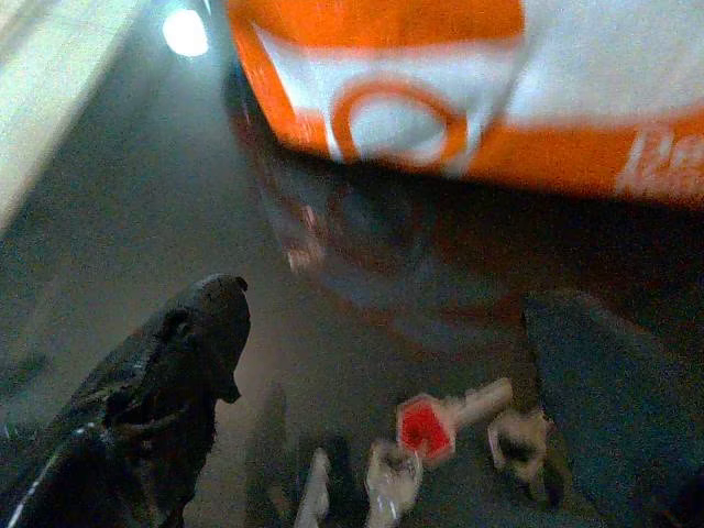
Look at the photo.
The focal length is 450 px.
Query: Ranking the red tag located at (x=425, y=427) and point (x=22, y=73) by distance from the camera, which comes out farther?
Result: That would be point (x=22, y=73).
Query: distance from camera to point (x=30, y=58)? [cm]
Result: About 25.0 cm from the camera.
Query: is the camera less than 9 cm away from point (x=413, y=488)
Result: No
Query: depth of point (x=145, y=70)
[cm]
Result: Close to 25.1 cm.
